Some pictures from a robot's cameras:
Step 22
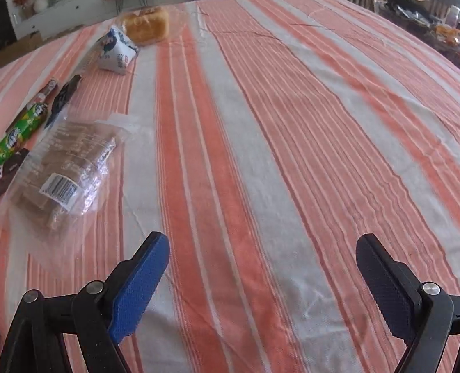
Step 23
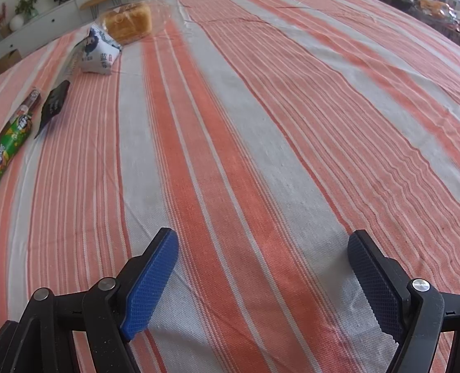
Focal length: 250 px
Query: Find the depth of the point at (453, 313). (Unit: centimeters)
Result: 4.9 centimetres
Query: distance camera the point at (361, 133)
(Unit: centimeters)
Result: 15.5 centimetres
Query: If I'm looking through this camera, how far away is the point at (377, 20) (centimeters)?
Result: 28.5 centimetres
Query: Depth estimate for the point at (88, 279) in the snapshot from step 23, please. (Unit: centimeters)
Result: 11.8 centimetres
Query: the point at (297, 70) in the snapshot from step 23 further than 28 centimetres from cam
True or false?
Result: false
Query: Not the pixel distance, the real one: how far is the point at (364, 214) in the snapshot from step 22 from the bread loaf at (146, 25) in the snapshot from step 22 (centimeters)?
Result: 34.0 centimetres
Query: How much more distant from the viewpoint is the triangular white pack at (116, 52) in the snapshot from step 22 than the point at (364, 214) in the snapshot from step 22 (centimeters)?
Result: 10.6 centimetres
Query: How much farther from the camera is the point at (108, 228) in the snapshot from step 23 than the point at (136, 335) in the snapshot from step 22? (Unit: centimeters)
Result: 2.4 centimetres
